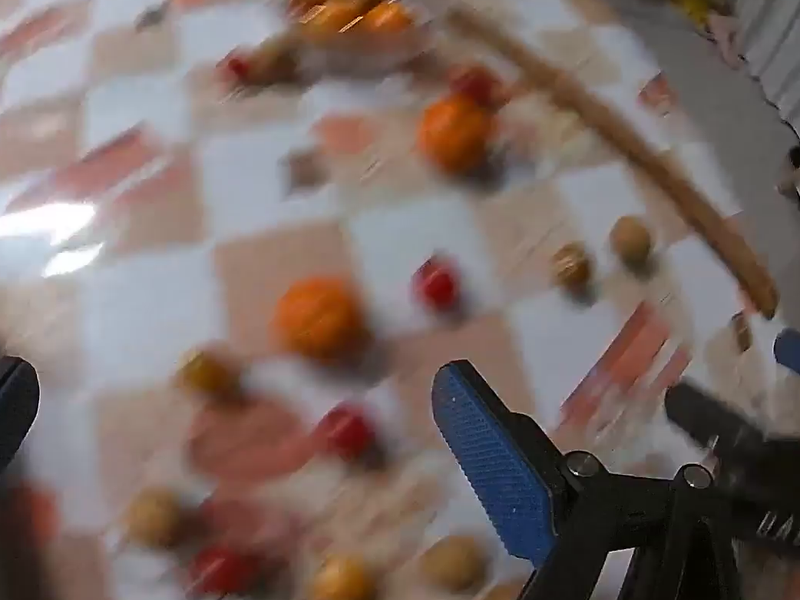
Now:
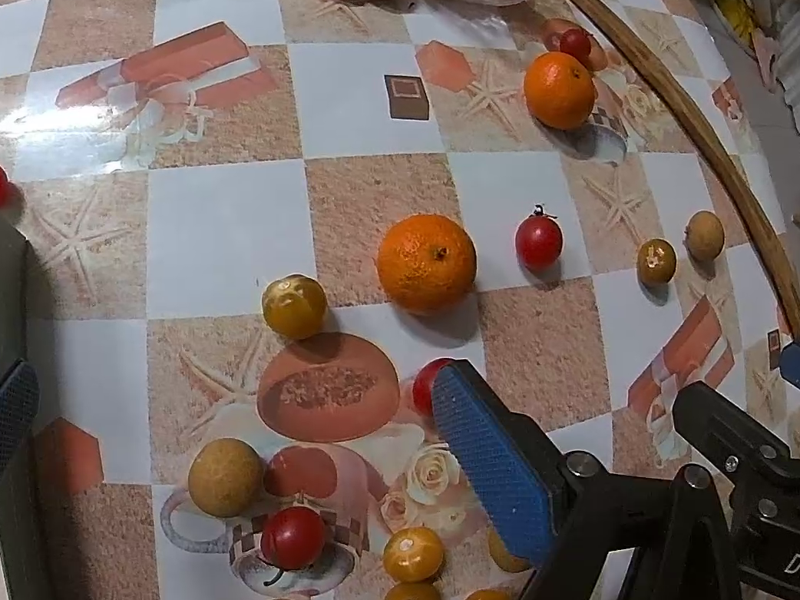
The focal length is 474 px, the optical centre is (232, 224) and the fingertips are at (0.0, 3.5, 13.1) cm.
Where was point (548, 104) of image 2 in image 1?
[440, 152]
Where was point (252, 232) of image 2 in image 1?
[172, 311]
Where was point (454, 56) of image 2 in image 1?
[351, 123]
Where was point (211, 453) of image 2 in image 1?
[147, 502]
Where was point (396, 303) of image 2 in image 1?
[303, 357]
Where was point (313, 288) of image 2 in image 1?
[216, 353]
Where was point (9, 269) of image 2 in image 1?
out of view
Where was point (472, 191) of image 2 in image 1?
[371, 247]
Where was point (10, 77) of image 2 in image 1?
out of view
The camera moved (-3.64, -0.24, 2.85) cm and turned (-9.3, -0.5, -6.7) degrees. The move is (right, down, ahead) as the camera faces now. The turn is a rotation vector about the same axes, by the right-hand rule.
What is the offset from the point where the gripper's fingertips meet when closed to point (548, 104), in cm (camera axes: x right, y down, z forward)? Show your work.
In image 1: (440, 152)
Lens distortion: too large to triangulate
Estimated depth ≈ 18.2 cm
Right of the camera ≈ 14.9 cm
Down from the camera ≈ -5.7 cm
Offset = (right, down, depth) - fingertips = (14.9, -5.7, 18.2) - (0.0, 3.5, 13.1) = (14.9, -9.2, 5.1) cm
Would the fingertips close on that exact spot? no
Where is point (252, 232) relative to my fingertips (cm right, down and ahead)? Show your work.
In image 1: (172, 311)
Lens distortion: small
Without the rotation = (172, 311) rotated by (9.3, 0.5, 6.7) degrees = (172, 226)
Shift in x = 172 - 252 = -80 px
Pixels from centre = 172 - 232 = -60 px
Depth = (focal length * move right - pixels from centre * move ahead) / shift = (474 * (-3.64) - (-60) * 2.85) / (-80) = (-1725.36 - (-171)) / (-80) = -1554.36 / (-80) = 19.4 cm
Right of the camera = (x - centre x) * depth / focal length = (252 - 232) * 19.4 / 474 = 0.8 cm
Down from the camera = (y - centre y) * depth / focal length = (232 - 224) * 19.4 / 474 = 0.3 cm
Offset = (right, down, depth) - fingertips = (0.8, 0.3, 19.4) - (0.0, 3.5, 13.1) = (0.8, -3.2, 6.3) cm
Would the fingertips close on that exact spot? no
